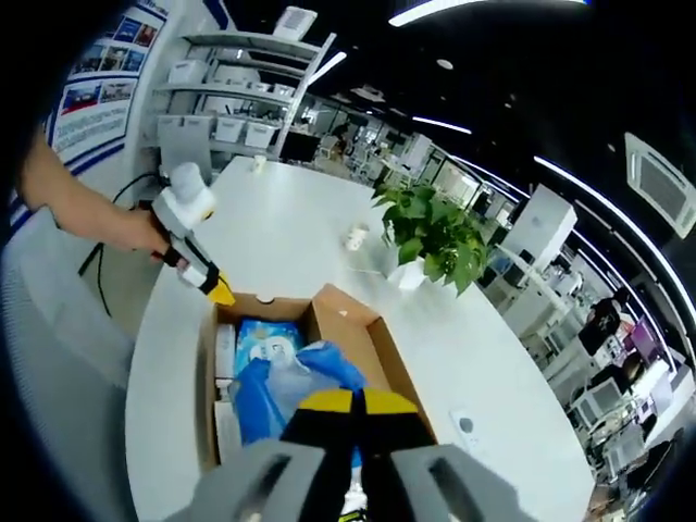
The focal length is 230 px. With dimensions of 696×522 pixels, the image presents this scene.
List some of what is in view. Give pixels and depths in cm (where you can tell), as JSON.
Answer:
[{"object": "small round insert", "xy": [465, 426], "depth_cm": 36.9}, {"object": "tabletop", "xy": [479, 371], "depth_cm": 52.9}, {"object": "soft blue-and-white plastic pack", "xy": [288, 386]}, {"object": "box", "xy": [392, 359], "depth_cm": 39.3}]

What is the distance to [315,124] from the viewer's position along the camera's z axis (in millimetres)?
5179

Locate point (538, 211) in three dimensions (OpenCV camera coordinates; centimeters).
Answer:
(418.9, -157.5, 391.1)

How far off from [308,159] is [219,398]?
2.723m

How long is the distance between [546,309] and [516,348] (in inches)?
92.05

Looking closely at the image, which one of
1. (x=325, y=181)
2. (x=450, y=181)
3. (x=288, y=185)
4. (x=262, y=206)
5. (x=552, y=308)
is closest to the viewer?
(x=262, y=206)

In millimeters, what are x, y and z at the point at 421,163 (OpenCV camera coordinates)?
(1842, -3348, 5847)

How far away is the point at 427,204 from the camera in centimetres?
50.7

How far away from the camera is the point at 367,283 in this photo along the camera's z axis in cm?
63.5

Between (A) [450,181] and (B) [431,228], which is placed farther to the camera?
(A) [450,181]

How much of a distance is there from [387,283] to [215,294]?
0.498m

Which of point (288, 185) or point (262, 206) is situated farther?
point (288, 185)

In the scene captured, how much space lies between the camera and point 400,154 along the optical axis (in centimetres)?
588.2

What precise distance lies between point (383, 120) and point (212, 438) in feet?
23.099

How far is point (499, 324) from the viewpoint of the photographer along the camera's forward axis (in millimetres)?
814

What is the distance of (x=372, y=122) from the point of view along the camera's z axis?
5359 millimetres

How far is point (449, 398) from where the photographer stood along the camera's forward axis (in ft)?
1.381

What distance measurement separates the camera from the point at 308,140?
224.8cm
